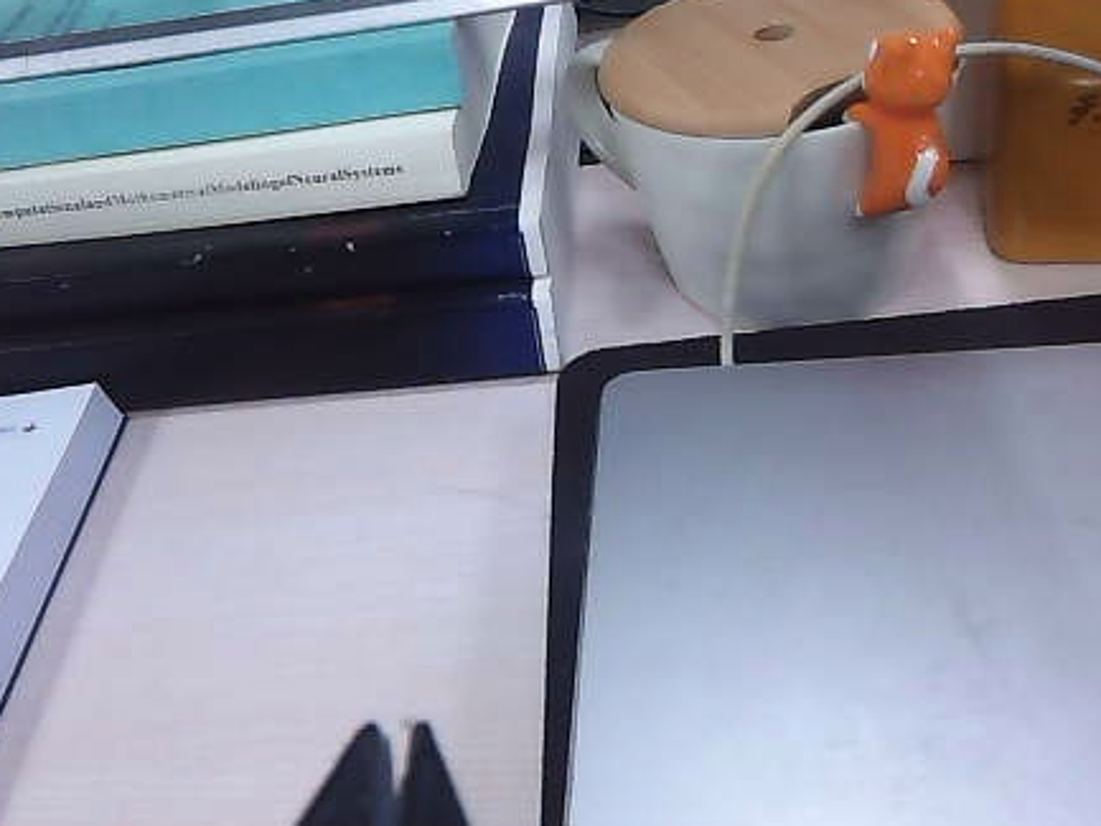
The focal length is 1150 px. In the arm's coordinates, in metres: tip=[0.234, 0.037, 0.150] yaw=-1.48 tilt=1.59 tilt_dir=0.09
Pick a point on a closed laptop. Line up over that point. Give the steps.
Closed laptop: pixel (944, 611)
Going straight down, the gripper lands: below the image
Gap right in the image ≈ 0.073 m
Gap up in the image ≈ 0.104 m
Image right, in the arm's axes = (cos(yaw), sin(yaw)) = (cos(-1.48), sin(-1.48)) = (0.091, -0.996)
Image up, in the arm's axes = (-sin(yaw), cos(yaw)) = (0.996, 0.091)
Move = gap right × image right + gap up × image up = 0.073 × (0.091, -0.996) + 0.104 × (0.996, 0.091) = (0.110, -0.063) m
New position = tip + move = (0.234, 0.037) + (0.110, -0.063) = (0.344, -0.026) m
Distance to move = √(0.110² + (-0.063)²) = 0.127 m
Lined up already (within 0.02 m)? 0.127 ≥ 0.02, so no
